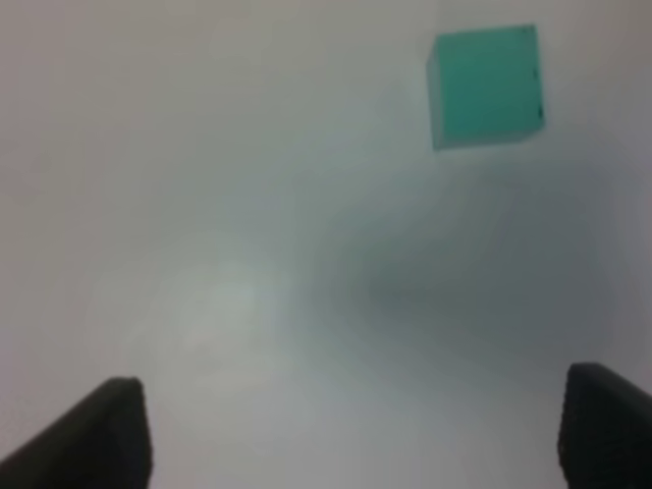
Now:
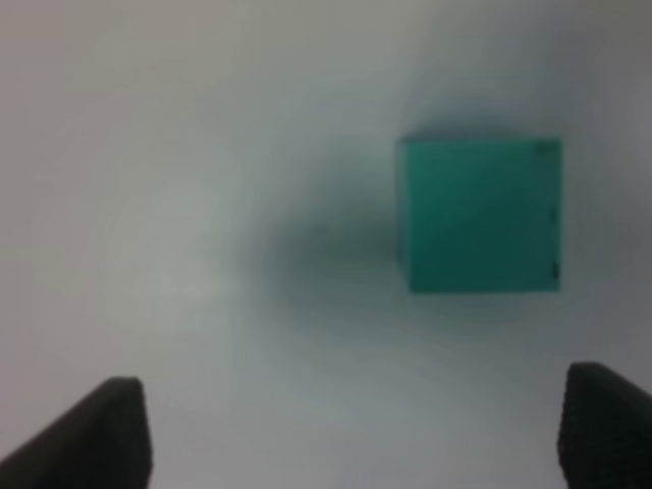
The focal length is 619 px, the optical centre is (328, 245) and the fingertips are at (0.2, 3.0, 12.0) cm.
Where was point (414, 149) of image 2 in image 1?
[441, 40]
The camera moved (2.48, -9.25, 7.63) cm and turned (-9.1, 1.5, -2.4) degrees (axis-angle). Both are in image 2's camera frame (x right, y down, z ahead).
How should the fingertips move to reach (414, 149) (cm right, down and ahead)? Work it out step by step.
Same point in image 1: (441, 40)
Lens distortion: small
Without the rotation = (441, 40) rotated by (9.1, -1.5, 2.4) degrees = (443, -70)
Disparity in y = -70 - 149 = -219 px
Pixels from centre = -70 - 245 = -315 px
Depth = (focal length * move down - pixels from centre * move ahead) / disparity = (619 * (-9.25) - (-315) * 7.63) / (-219) = (-5725.75 - (-2403.45)) / (-219) = -3322.3 / (-219) = 15.2 cm
Right of the camera = (x - centre x) * depth / focal length = (414 - 328) * 15.2 / 619 = 2.1 cm
Down from the camera = (y - centre y) * depth / focal length = (149 - 245) * 15.2 / 619 = -2.4 cm
From the fingertips = (right, down, depth) - fingertips = (2.1, -2.4, 15.2) - (0.2, 3.0, 12.0) = (1.9, -5.4, 3.2) cm
Would the fingertips close on that exact spot? no
